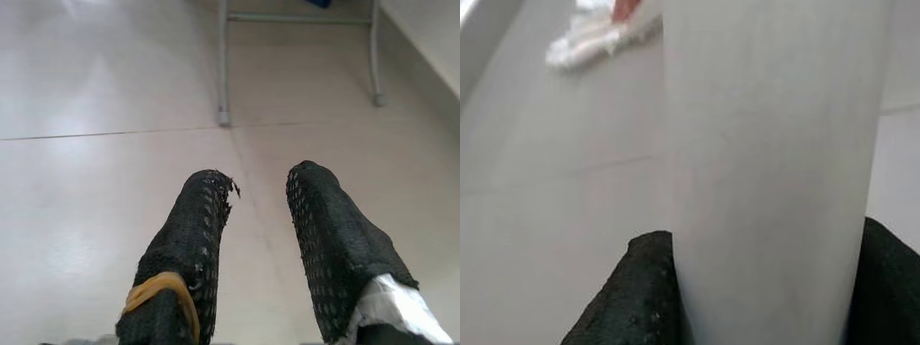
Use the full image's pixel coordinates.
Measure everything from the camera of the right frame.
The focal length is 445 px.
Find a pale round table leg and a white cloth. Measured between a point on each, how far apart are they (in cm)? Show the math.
Pale round table leg: pixel (776, 105), depth ≈ 5.9 cm
White cloth: pixel (595, 35), depth ≈ 76.7 cm
Gap in the image plane ≈ 36.1 cm
Depth gap = 76.7 - 5.9 = 70.8 cm
Total distance = √(gap in the image plane² + depth gap²) = √(36.1² + 70.8²) = 79.5 cm
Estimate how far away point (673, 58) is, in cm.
6.5
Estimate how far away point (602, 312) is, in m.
0.064
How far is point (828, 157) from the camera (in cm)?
6.2
